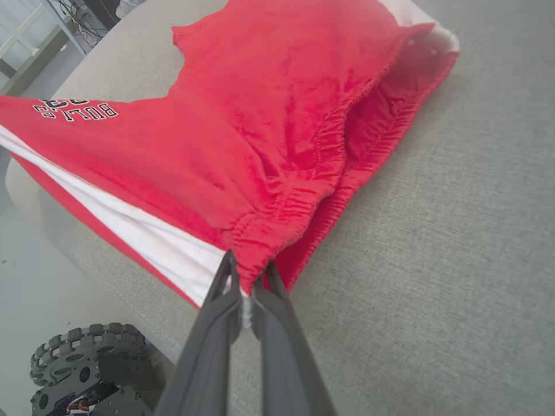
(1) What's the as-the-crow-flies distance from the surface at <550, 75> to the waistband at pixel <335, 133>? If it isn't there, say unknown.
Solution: About 12.5 centimeters
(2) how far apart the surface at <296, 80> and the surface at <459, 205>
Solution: About 12.3 centimeters
